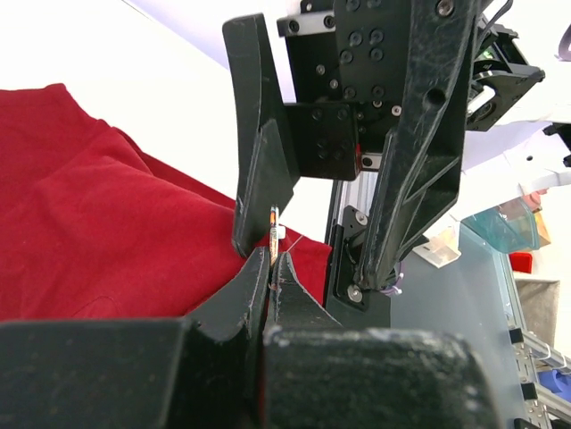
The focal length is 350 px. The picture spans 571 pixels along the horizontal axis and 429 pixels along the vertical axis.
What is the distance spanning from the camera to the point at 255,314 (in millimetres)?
83

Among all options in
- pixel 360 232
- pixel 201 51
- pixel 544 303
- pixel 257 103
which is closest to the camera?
pixel 257 103

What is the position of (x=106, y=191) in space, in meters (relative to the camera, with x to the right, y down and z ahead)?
(-0.201, -0.030, 0.395)

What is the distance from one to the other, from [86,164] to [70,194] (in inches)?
2.00

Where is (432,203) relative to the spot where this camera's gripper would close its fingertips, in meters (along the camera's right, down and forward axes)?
(0.081, -0.025, 0.028)

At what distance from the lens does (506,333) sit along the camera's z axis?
0.781m

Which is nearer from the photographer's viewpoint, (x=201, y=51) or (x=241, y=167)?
(x=241, y=167)

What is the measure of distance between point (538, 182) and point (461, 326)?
382 millimetres

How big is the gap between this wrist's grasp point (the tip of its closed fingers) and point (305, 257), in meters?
0.411

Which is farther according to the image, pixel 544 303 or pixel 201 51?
pixel 544 303

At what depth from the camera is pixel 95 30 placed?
54.4cm

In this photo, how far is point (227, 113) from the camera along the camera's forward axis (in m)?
0.620

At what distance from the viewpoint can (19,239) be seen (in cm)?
35.1

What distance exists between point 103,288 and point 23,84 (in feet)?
0.967

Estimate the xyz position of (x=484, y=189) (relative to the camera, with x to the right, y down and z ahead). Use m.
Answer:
(0.269, -0.038, 0.464)

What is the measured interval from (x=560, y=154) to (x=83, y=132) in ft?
1.926

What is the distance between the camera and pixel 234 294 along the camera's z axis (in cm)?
9.4

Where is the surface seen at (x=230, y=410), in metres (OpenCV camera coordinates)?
(-0.009, 0.034, 0.062)

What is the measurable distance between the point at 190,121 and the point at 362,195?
0.368 metres

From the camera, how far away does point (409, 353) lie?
0.032 meters

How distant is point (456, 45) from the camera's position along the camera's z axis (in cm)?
13.2

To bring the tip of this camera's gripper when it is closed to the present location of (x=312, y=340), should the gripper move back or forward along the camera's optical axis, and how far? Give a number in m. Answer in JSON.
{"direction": "back", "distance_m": 0.117}

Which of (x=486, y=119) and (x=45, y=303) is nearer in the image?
(x=486, y=119)

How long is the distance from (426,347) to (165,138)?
538mm

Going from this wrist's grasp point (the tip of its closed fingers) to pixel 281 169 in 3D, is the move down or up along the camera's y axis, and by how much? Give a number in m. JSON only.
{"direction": "up", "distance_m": 0.046}

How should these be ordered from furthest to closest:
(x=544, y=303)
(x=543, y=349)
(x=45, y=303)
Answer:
(x=544, y=303) > (x=543, y=349) > (x=45, y=303)

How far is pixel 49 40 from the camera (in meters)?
0.489
